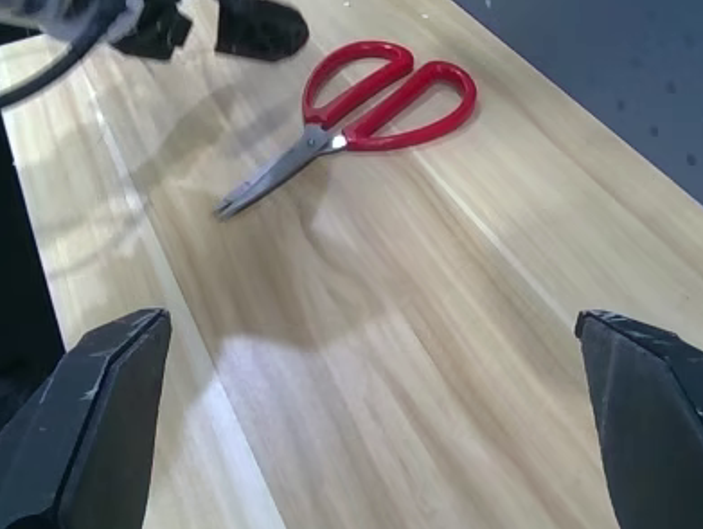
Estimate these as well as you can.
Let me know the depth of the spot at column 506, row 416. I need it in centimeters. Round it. 26 cm
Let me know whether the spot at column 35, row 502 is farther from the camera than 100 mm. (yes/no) No
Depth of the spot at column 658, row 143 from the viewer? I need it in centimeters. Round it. 34 cm
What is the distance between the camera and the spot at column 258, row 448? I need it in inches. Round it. 10 in
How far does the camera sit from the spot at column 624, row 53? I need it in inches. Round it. 14 in
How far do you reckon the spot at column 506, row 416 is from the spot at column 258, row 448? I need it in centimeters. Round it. 9 cm
